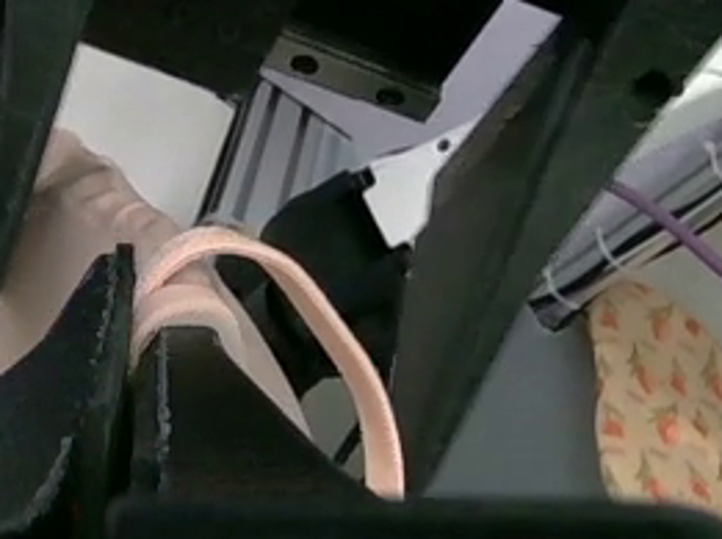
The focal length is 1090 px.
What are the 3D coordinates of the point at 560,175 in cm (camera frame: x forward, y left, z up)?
(18.3, -3.2, 1.6)

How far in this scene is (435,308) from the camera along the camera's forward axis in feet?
0.651

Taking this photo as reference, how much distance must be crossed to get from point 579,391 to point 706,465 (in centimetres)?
10.2

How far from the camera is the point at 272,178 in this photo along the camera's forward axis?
782mm

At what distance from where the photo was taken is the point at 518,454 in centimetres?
78.5

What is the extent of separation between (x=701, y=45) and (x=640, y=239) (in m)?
0.713

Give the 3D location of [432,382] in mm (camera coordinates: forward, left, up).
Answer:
(189, -11, -19)

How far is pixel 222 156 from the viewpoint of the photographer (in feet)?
2.492

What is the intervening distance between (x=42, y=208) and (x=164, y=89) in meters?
0.598

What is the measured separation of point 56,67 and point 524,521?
142 mm

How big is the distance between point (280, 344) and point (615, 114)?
388mm

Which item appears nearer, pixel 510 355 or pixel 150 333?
pixel 150 333

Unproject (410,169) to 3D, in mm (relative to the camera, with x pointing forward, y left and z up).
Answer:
(542, -23, 50)

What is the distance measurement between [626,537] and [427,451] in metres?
0.156

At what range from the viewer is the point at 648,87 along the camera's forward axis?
18.3 centimetres

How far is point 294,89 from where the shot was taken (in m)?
0.855

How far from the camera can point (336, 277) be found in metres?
0.536

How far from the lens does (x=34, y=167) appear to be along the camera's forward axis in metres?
0.164

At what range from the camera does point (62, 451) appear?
0.269 ft

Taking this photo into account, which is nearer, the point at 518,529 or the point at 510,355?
the point at 518,529

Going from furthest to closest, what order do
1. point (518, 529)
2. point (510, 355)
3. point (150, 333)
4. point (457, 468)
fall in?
point (510, 355) > point (457, 468) > point (150, 333) > point (518, 529)

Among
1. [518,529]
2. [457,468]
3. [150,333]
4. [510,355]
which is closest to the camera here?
[518,529]
